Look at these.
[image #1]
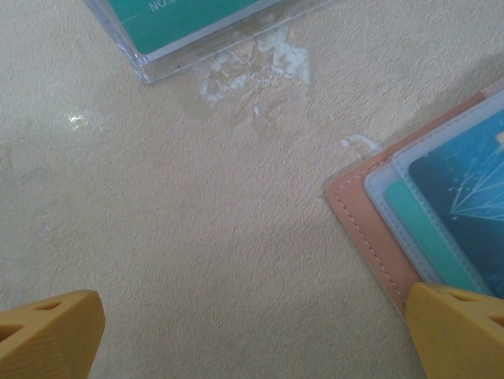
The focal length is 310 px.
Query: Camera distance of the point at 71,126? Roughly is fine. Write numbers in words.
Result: Thirteen centimetres
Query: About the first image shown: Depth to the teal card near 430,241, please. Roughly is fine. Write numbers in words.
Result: Nine centimetres
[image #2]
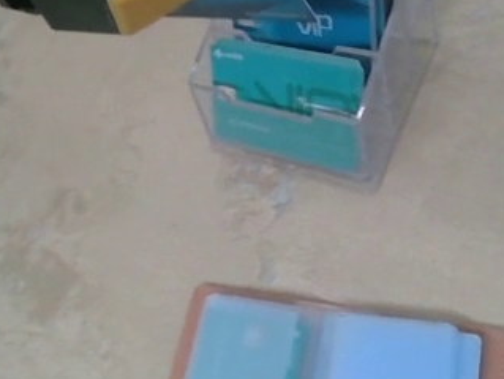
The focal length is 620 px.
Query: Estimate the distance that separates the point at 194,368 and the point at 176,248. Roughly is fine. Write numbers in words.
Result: Seven centimetres
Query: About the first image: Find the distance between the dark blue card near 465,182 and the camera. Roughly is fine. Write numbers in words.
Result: Nine centimetres
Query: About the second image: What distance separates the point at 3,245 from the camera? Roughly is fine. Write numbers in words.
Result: Forty-two centimetres
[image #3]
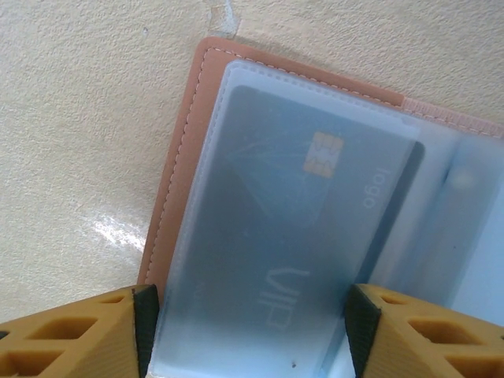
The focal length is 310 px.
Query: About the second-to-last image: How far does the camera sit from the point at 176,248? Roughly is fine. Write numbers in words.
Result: Thirty-five centimetres
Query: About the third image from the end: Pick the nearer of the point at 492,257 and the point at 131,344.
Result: The point at 492,257
